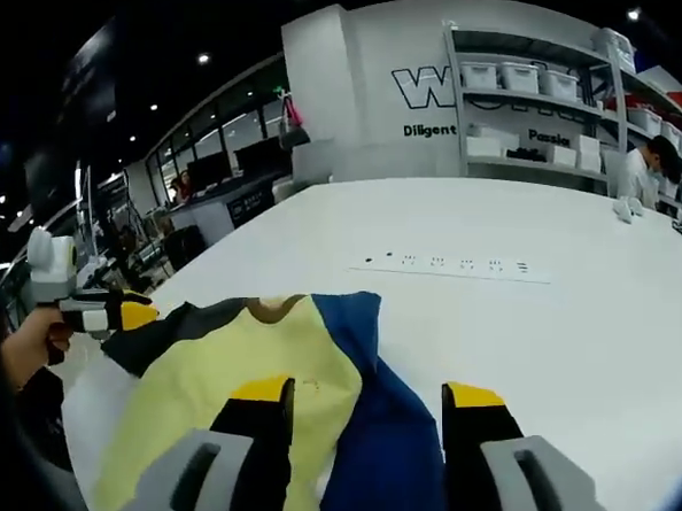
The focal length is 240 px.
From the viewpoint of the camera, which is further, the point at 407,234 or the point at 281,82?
the point at 281,82

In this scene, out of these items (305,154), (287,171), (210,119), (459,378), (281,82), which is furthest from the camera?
(210,119)

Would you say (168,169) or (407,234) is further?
(168,169)

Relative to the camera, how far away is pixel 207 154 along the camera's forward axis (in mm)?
3905

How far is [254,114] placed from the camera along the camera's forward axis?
126.19 inches

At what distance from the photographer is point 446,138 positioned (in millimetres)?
2042

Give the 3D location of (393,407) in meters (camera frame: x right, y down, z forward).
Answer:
(0.035, 0.105, 0.141)

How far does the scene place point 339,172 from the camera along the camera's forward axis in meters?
1.049

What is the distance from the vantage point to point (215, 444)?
0.050 meters

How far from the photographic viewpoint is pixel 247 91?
3034mm

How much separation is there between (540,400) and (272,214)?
776 millimetres

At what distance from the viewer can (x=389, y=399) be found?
14.4cm

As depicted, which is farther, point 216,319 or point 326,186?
point 326,186

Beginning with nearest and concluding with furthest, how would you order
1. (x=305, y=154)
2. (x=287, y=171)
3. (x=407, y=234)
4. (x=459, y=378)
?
1. (x=459, y=378)
2. (x=407, y=234)
3. (x=305, y=154)
4. (x=287, y=171)

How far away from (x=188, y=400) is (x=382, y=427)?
0.655 feet

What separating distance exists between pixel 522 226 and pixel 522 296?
0.737 ft

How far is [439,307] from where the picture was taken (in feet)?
0.805

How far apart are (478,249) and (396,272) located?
0.139 meters

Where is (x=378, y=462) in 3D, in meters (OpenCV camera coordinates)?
(0.021, 0.133, 0.113)

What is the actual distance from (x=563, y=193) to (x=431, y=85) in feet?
6.495

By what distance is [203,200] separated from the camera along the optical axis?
196.9 cm

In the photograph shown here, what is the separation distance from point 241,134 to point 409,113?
278.6 centimetres

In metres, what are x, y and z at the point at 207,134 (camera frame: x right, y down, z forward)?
(-2.589, -2.325, 3.697)
